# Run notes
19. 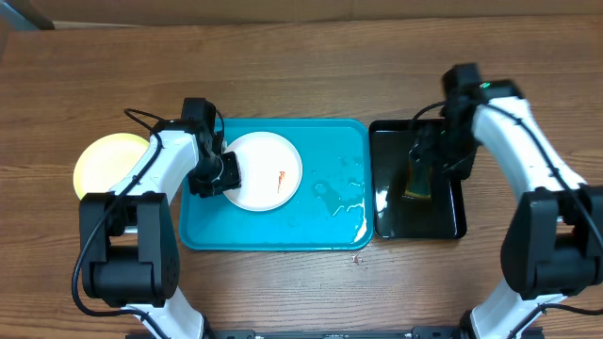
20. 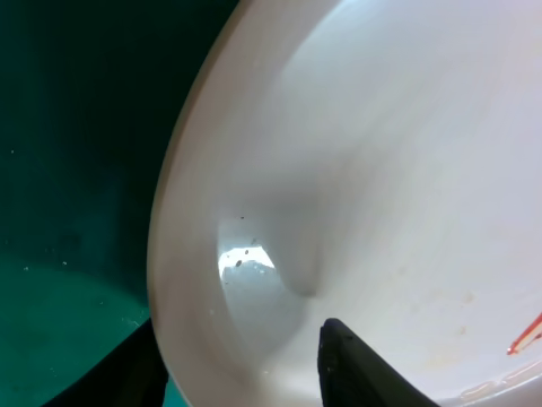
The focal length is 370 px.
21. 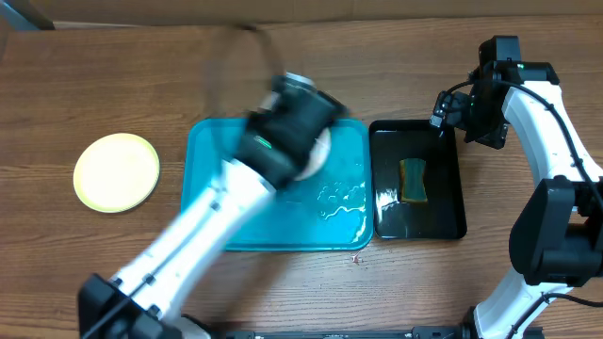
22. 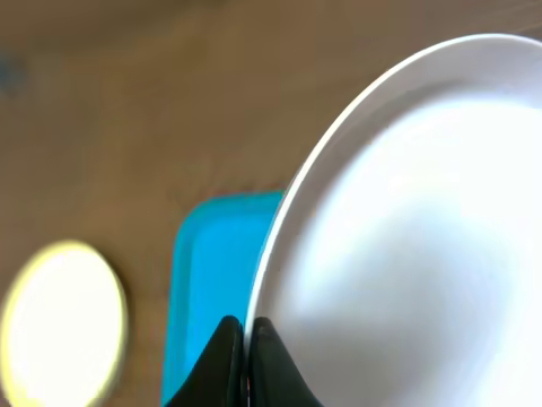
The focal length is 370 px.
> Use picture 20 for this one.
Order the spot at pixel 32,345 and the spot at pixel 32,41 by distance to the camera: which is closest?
the spot at pixel 32,41
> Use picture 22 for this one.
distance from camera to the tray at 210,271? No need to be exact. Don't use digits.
thirty-six centimetres
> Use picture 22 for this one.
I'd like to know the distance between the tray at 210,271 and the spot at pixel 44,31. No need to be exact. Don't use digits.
forty-seven centimetres
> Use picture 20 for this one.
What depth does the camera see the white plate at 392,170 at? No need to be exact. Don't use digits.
ten centimetres
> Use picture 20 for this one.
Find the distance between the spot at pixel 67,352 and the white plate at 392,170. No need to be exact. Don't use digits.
ten centimetres
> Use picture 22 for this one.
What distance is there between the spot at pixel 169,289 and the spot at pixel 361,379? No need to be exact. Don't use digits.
twenty-eight centimetres
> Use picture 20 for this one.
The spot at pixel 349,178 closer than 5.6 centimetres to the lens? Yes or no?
no
